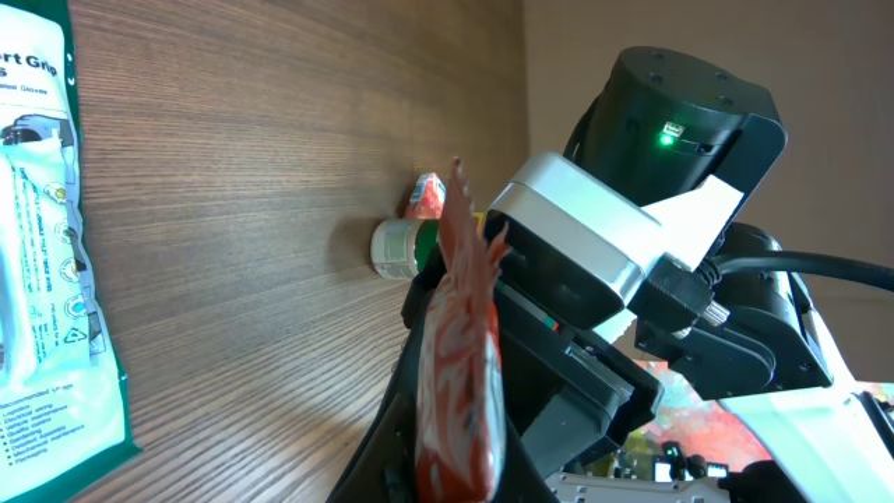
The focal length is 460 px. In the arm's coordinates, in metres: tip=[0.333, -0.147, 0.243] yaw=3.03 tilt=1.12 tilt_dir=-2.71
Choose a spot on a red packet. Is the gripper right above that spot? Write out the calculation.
Red packet: at (461, 414)
Spot straight below the gripper: (20, 327)
Offset right in the picture ≈ -0.020 m (as if seen from straight overhead; perspective puts the point's pixel right of the landing spot)
Offset up in the picture ≈ 0.008 m (as if seen from straight overhead; perspective puts the point's pixel below the landing spot)
Picture right, in the arm's axes = (cos(yaw), sin(yaw)) = (cos(3.03), sin(3.03)) = (-0.994, 0.111)
Picture up, in the arm's axes = (-sin(yaw), cos(yaw)) = (-0.111, -0.994)
Move = offset right * picture right + offset up * picture up = -0.020 * (-0.994, 0.111) + 0.008 * (-0.111, -0.994) = (0.019, -0.010) m
New position = tip + move = (0.333, -0.147) + (0.019, -0.010) = (0.352, -0.157) m
Distance to move = sqrt(0.019^2 + (-0.010)^2) = 0.021 m
Lined up (within 0.02 m)? 0.021 >= 0.02, so no
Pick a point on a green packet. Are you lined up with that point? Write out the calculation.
Green packet: at (66, 438)
Spot straight below the gripper: (20, 327)
Offset right in the picture ≈ 0.030 m
Offset up in the picture ≈ -0.065 m
Picture right, in the arm's axes = (cos(yaw), sin(yaw)) = (cos(3.03), sin(3.03)) = (-0.994, 0.111)
Picture up, in the arm's axes = (-sin(yaw), cos(yaw)) = (-0.111, -0.994)
Move = offset right * picture right + offset up * picture up = 0.030 * (-0.994, 0.111) + (-0.065) * (-0.111, -0.994) = (-0.023, 0.068) m
New position = tip + move = (0.333, -0.147) + (-0.023, 0.068) = (0.310, -0.079) m
Distance to move = sqrt((-0.023)^2 + 0.068^2) = 0.072 m
Lined up (within 0.02 m)? 0.072 >= 0.02, so no
